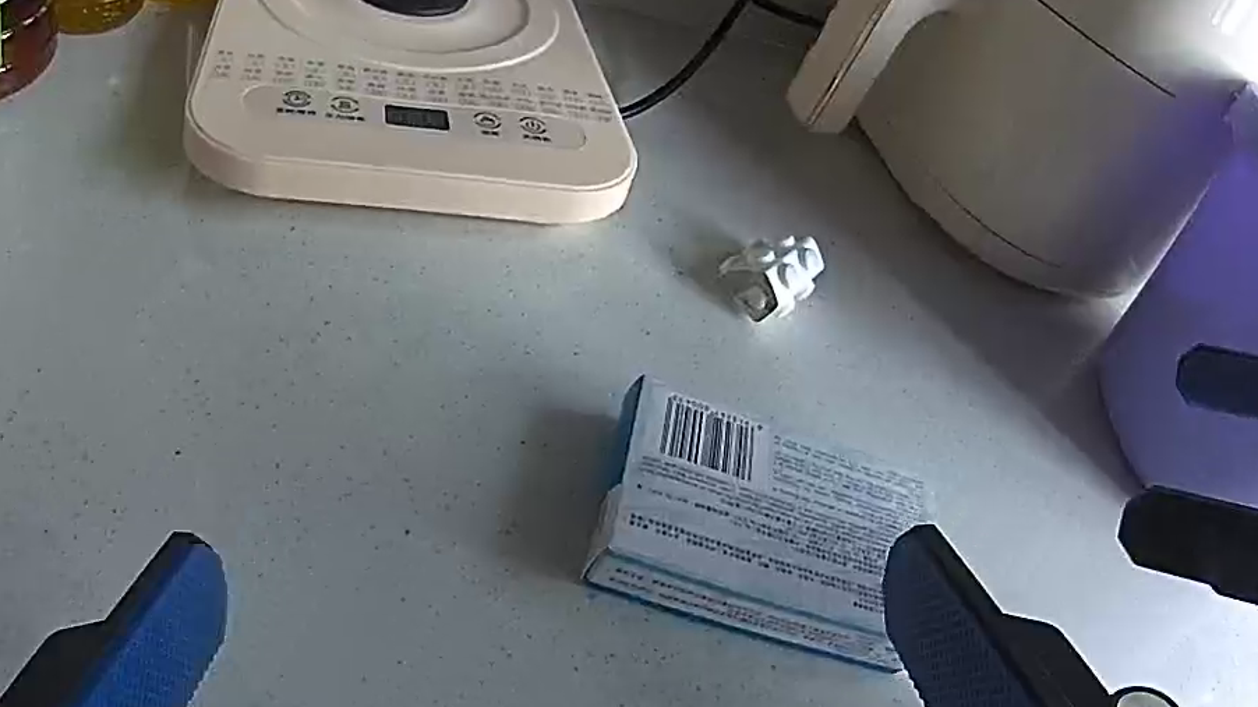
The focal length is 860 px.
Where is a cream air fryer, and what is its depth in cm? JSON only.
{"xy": [1042, 53], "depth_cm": 33.6}
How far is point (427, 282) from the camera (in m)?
0.291
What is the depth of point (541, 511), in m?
0.240
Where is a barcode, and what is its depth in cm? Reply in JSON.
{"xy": [709, 438], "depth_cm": 24.6}
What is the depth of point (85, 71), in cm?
32.1
